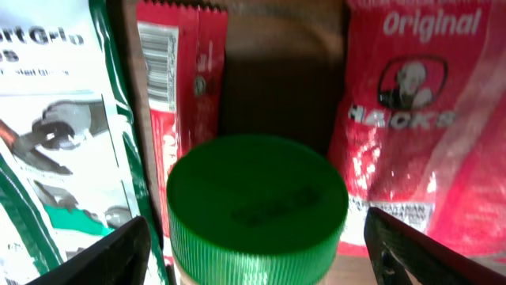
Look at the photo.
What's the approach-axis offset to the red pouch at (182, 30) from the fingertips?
~3.2 cm
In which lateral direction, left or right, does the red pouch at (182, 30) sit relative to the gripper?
Left
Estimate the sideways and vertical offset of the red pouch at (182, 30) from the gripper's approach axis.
2.6 cm to the left, then 6.9 cm up
